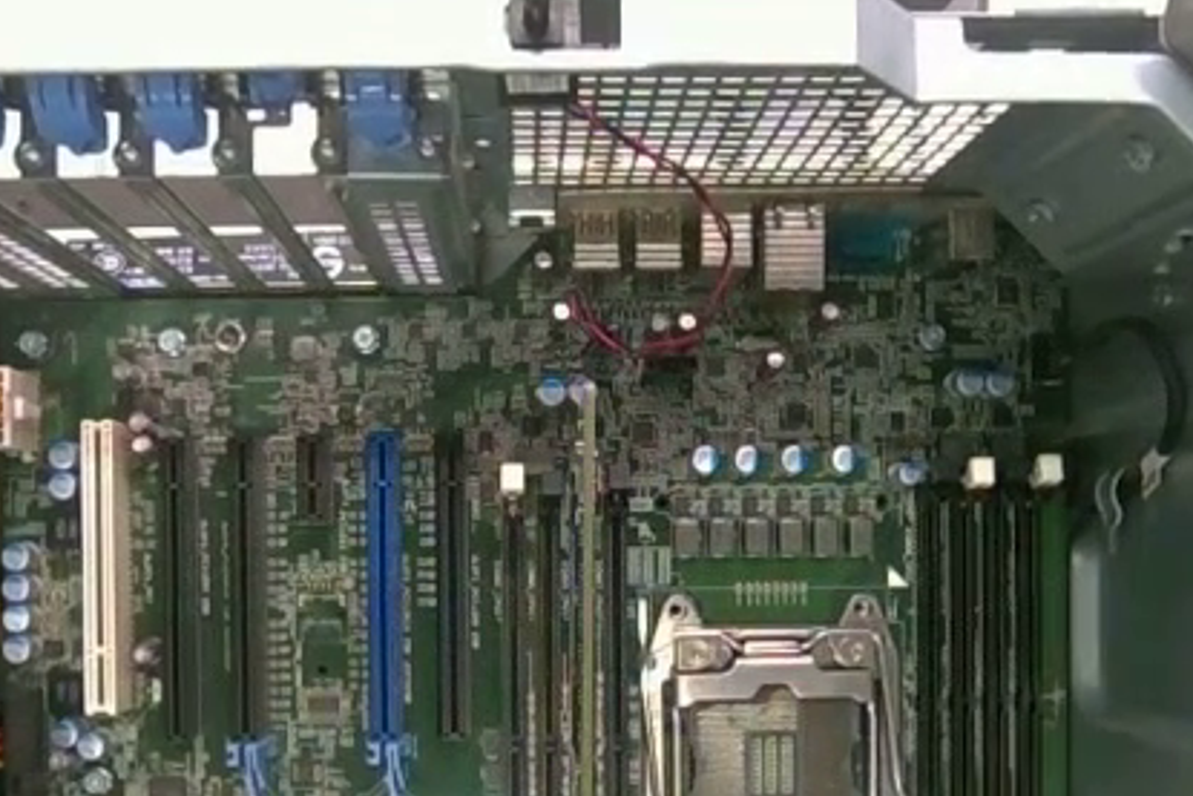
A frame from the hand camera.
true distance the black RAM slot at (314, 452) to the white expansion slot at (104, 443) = 2.4 inches
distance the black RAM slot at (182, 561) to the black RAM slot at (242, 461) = 1.4 inches
